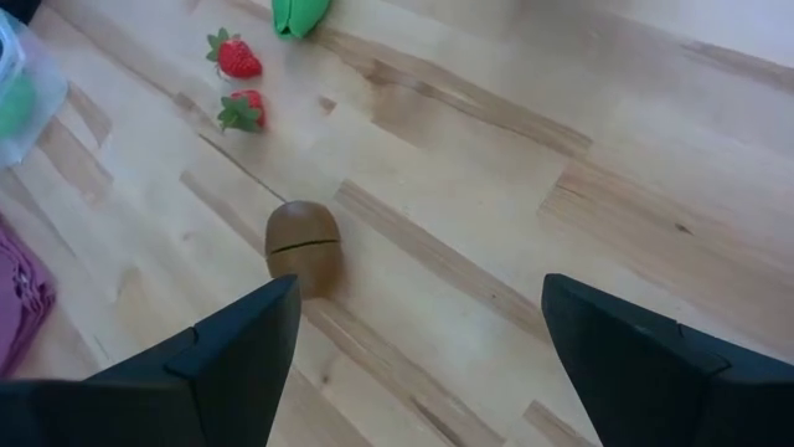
<question>As the wrist camera sees it, which direction, left or right, brings the gripper toward contact with the brown kiwi?
A) left
B) right</question>
<answer>A</answer>
<question>Is the strip of image to the left of the small red strawberry at (236, 60) wider than the strip to its right?
A) no
B) yes</question>
<answer>A</answer>
<question>If y coordinates were measured upward from the bottom edge of the photo, which of the brown kiwi or the small red strawberry at (236, 60) would have the larger y?
A) the small red strawberry
B) the brown kiwi</question>
<answer>A</answer>
<question>When handing tools across in bottom-to-top image order, which of the brown kiwi or the small red strawberry at (236, 60) passes over last?
A) the brown kiwi
B) the small red strawberry</question>
<answer>B</answer>
